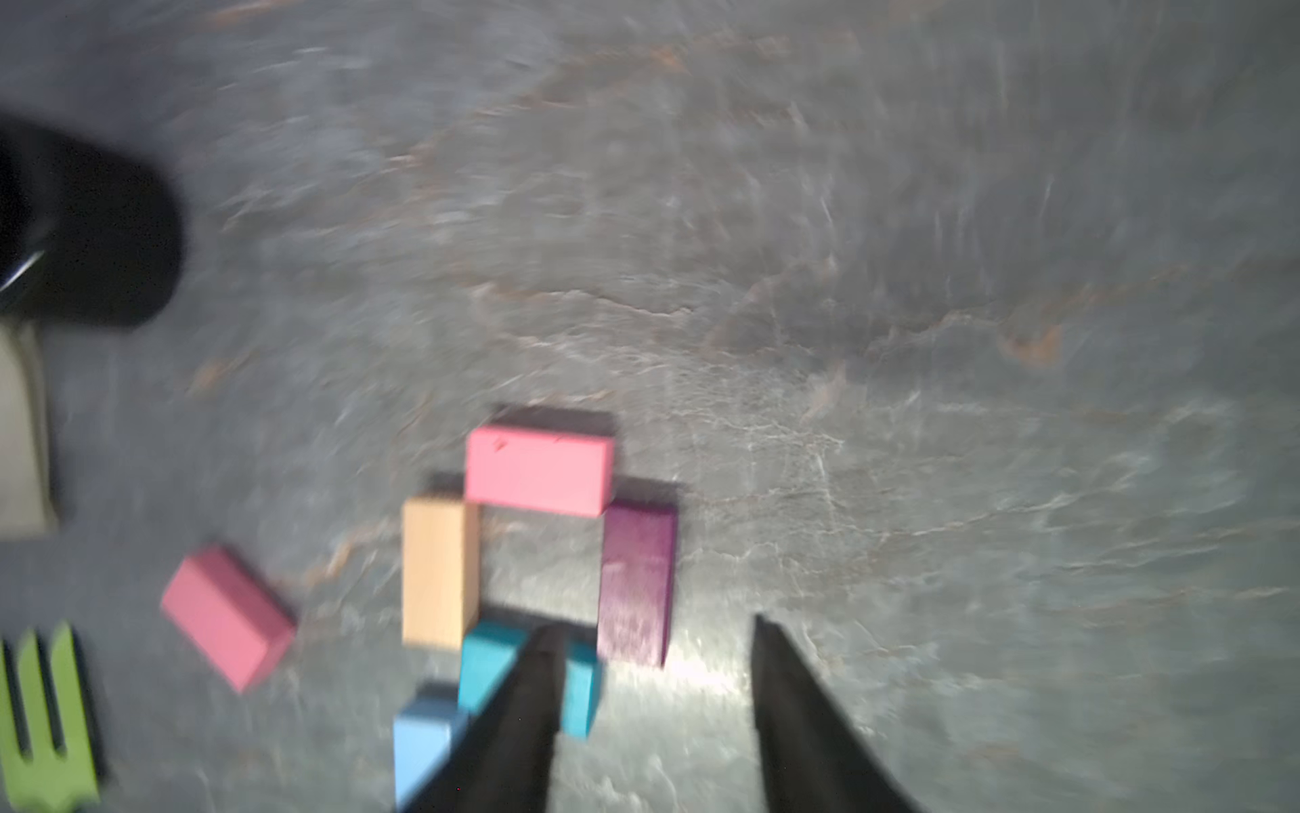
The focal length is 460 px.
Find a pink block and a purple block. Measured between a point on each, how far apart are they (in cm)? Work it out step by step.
Pink block: at (223, 611), depth ≈ 21.7 cm
Purple block: at (638, 557), depth ≈ 18.4 cm
Gap across the image ≈ 20.2 cm
Depth gap = 21.7 - 18.4 = 3.3 cm
Total distance = √(gap across the image² + depth gap²) = √(20.2² + 3.3²) = 20.5 cm
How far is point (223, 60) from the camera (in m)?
0.23
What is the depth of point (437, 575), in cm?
19.8
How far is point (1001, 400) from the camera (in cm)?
17.4
